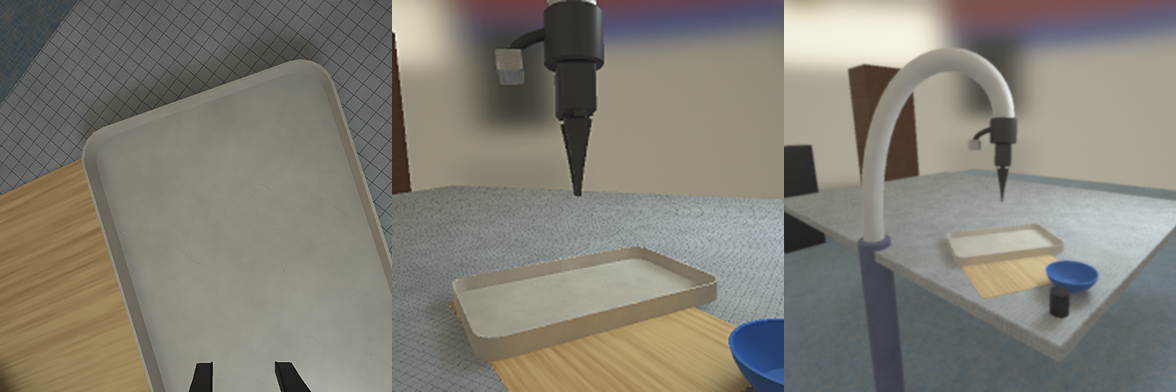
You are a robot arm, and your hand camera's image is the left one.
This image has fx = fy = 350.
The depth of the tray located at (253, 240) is 254 millimeters.
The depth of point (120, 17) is 275 millimeters.
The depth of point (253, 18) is 257 millimeters.
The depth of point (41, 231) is 288 millimeters.
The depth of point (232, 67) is 260 millimeters.
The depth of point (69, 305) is 284 millimeters.
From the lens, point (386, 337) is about 238 millimeters away.
